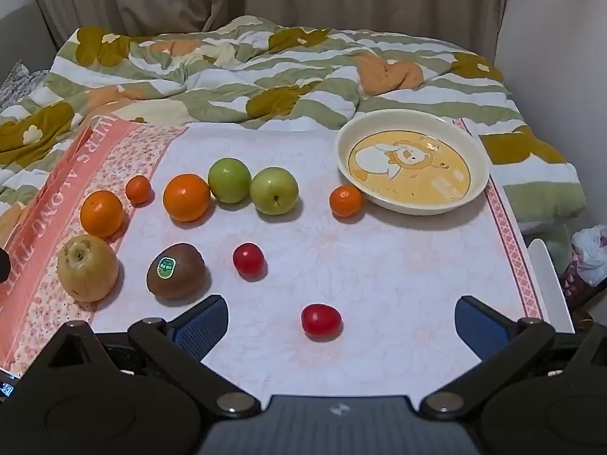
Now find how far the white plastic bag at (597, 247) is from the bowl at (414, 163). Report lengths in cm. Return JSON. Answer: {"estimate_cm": 60.8}
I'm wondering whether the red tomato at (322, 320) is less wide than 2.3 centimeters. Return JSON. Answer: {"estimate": false}
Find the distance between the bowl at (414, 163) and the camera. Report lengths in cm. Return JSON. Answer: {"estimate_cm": 46.8}
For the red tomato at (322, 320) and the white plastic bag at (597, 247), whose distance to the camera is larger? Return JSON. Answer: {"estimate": "white plastic bag"}
